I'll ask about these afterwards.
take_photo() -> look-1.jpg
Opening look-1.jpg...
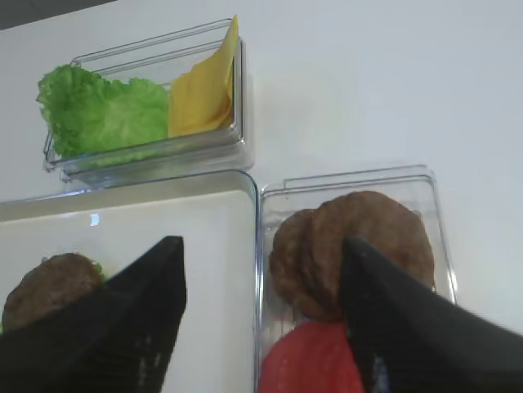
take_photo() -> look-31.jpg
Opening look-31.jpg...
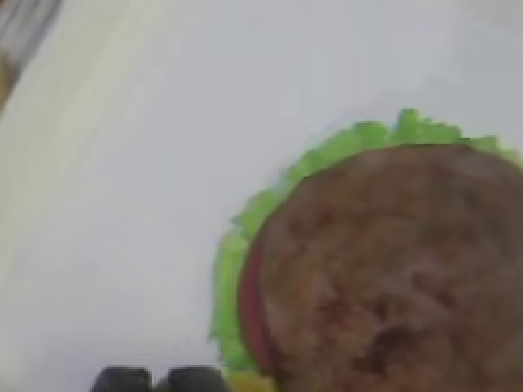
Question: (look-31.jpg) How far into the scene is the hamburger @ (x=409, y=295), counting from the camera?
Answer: about 27.9 centimeters

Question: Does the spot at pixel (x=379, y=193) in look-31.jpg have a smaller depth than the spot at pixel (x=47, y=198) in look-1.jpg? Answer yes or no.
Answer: yes

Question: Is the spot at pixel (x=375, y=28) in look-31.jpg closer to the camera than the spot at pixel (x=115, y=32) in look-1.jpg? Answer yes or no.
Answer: yes

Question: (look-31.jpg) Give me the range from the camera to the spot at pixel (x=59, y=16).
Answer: about 38.1 centimeters

